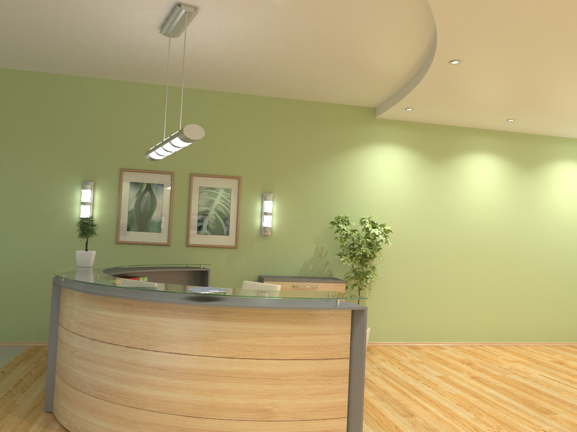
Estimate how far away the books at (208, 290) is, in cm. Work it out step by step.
Edges: (188, 290), (227, 290)
Actual size ≈ 25.6 cm
Apparent size = 227 - 188 = 39 px
Focal length ≈ 500 px
Depth = focal length * actual size / apparent size = 500 * 25.6 / 39 = 328.2 cm
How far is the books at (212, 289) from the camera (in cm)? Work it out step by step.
Edges: (199, 289), (226, 289)
Actual size ≈ 18.8 cm
Apparent size = 226 - 199 = 27 px
Depth = focal length * actual size / apparent size = 500 * 18.8 / 27 = 348.1 cm
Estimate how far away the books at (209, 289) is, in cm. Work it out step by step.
Edges: (192, 289), (226, 289)
Actual size ≈ 23.4 cm
Apparent size = 226 - 192 = 34 px
Depth = focal length * actual size / apparent size = 500 * 23.4 / 34 = 344.1 cm
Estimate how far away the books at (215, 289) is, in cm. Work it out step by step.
Edges: (200, 288), (227, 289)
Actual size ≈ 18.6 cm
Apparent size = sqrt((227 - 200)^2 + (289 - 288)^2) = 27 px
Depth = focal length * actual size / apparent size = 500 * 18.6 / 27 = 344.4 cm
